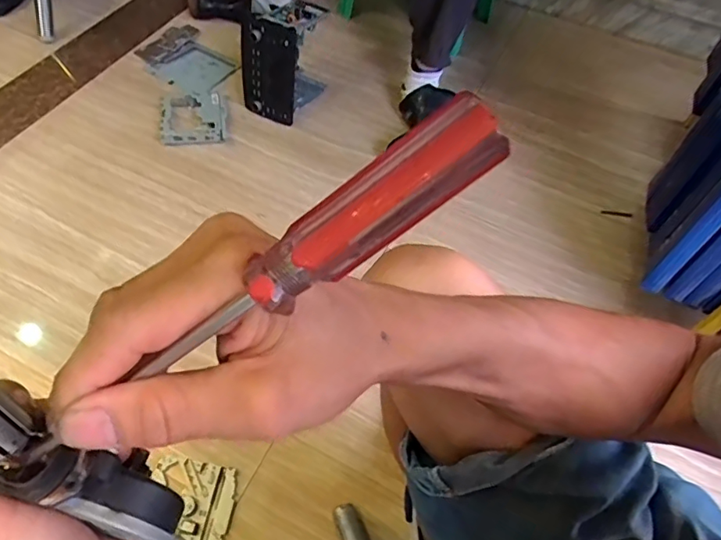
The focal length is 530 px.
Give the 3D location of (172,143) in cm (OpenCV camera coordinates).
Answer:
(-38.2, -25.6, 104.8)

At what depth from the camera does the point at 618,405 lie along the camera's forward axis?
0.312 metres

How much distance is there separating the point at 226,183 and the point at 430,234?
0.408m

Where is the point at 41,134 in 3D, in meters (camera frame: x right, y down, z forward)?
(-0.646, -0.274, 1.025)

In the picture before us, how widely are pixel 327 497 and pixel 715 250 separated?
629 mm

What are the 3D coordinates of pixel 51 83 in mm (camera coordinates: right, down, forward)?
(-675, -406, 1107)

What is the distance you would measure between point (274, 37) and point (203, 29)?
1.244 feet

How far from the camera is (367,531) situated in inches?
27.66

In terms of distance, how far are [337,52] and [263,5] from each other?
8.83 inches

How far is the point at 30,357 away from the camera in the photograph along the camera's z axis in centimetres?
78.0

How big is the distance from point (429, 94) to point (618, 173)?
0.421 metres

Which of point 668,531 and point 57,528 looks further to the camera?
point 668,531

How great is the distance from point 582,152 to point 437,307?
3.401 ft

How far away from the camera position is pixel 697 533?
37.3cm

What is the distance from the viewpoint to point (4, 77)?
43.24 inches

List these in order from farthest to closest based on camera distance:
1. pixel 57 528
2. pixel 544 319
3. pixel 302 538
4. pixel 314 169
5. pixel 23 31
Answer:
1. pixel 23 31
2. pixel 314 169
3. pixel 302 538
4. pixel 544 319
5. pixel 57 528

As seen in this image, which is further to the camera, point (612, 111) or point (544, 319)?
point (612, 111)

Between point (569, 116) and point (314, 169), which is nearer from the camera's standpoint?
point (314, 169)

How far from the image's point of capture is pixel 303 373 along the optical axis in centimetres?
17.8

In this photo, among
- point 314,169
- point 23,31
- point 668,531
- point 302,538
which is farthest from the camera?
point 23,31

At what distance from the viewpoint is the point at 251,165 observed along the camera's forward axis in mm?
1056

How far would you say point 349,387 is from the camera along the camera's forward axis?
0.621 ft

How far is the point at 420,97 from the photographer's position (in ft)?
3.592
